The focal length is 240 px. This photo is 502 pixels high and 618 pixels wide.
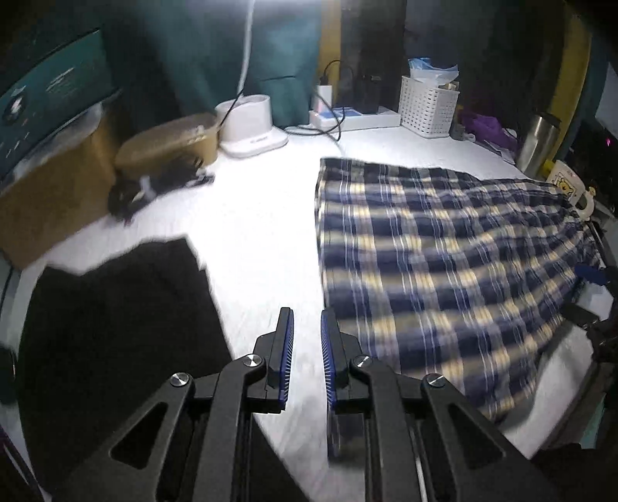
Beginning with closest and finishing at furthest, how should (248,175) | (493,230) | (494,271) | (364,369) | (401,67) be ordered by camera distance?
(364,369), (494,271), (493,230), (248,175), (401,67)

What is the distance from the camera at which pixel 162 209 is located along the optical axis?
24.9cm

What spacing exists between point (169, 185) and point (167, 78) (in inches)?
7.24

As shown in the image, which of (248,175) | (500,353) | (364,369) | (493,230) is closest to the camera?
(364,369)

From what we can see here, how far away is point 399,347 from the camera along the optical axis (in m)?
0.146

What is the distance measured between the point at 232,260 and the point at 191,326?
0.242 feet

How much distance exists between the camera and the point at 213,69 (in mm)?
265

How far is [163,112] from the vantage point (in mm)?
292

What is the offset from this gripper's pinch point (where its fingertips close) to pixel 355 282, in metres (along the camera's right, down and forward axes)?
(0.038, -0.014, 0.053)

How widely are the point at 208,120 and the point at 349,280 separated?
12.19 inches

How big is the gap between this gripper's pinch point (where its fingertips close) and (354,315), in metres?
0.050

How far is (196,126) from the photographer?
0.933 feet

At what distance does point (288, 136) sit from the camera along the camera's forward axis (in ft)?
1.229

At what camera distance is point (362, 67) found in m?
0.352

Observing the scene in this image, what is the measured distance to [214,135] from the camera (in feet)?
0.957

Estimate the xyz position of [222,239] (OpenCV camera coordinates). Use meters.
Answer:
(-0.083, -0.017, 0.223)

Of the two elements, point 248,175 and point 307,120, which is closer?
point 248,175

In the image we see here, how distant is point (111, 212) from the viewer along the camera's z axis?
0.722 ft

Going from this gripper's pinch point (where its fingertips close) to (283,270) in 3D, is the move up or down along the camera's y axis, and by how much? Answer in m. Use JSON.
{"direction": "up", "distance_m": 0.022}

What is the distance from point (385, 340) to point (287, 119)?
0.399m

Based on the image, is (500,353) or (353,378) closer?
(353,378)

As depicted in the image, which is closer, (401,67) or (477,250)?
(477,250)

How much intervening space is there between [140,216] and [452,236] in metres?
0.365

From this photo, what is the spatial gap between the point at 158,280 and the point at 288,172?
21.0cm

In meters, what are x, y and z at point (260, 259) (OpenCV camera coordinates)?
(-0.041, 0.003, 0.209)

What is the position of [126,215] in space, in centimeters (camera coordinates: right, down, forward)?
(-23.0, -5.1, 23.4)

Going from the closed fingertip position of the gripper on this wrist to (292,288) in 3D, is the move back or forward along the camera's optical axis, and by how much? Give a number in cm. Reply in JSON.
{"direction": "forward", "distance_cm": 6.1}
